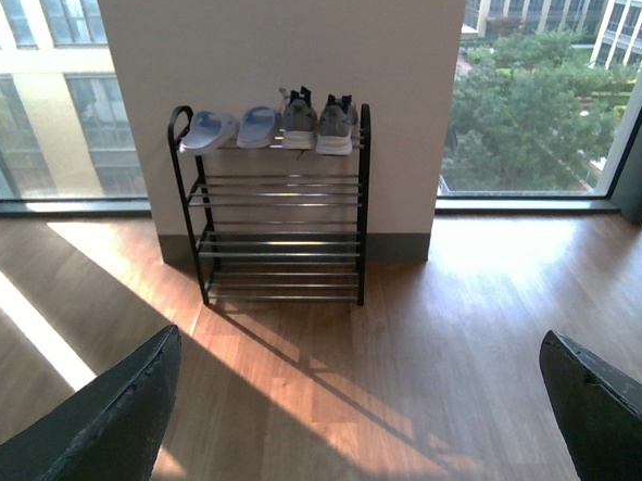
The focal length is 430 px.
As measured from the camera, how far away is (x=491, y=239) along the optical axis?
150.3 cm

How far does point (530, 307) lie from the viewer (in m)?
1.207

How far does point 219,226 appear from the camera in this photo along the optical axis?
136.5cm

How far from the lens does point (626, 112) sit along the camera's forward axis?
61.71 inches

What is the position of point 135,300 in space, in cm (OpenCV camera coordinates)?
(-54.2, 17.5, 126.3)

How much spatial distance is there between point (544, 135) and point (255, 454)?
58.81 inches

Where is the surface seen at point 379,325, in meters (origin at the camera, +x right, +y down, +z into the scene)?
(0.157, 0.227, 1.155)

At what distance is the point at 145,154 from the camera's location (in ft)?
4.027

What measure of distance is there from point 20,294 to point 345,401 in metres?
1.039

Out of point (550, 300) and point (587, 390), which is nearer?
point (587, 390)

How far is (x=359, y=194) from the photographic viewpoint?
1.119m

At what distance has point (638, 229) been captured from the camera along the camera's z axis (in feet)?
5.099

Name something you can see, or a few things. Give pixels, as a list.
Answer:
- shoe rack (280, 223)

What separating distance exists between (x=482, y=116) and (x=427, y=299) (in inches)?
30.45

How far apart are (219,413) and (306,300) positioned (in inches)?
16.02

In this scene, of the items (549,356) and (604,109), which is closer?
(549,356)

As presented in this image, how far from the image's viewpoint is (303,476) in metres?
0.826

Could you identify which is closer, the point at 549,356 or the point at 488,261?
the point at 549,356
